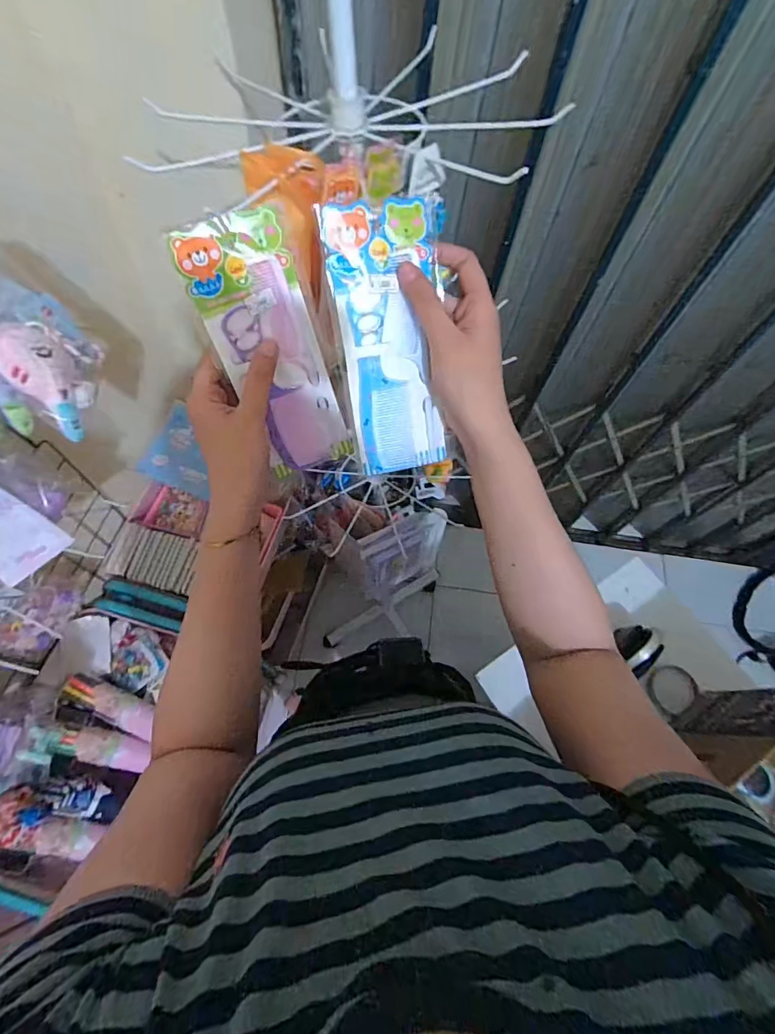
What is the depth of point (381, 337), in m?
0.354
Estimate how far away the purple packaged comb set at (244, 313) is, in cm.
36.5
